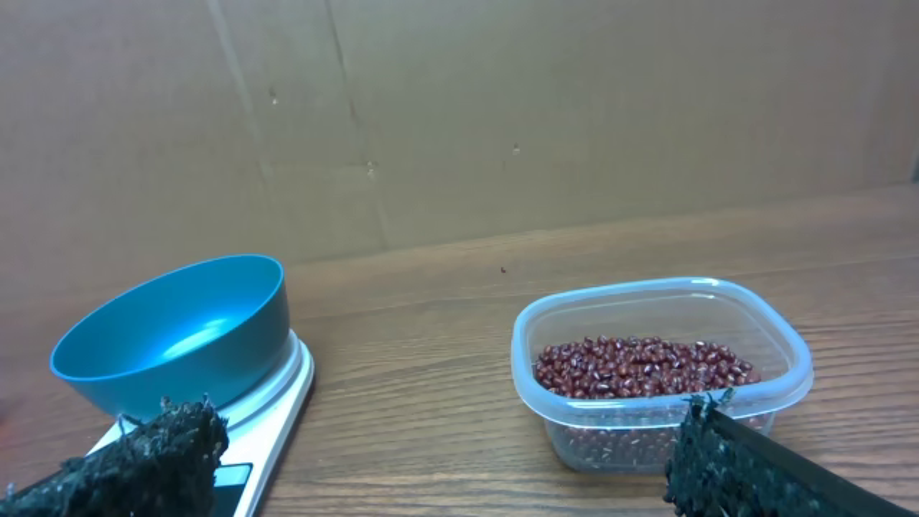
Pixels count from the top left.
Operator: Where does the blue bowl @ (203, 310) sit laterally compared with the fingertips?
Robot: 23.7 centimetres left.
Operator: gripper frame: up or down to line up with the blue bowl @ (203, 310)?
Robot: Down.
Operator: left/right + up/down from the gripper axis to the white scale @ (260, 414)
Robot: 14.8 centimetres left; 18.2 centimetres down.
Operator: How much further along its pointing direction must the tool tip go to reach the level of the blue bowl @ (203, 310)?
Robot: 29.8 centimetres.
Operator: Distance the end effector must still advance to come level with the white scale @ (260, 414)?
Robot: 19.6 centimetres.
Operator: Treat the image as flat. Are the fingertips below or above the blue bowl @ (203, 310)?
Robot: Below.
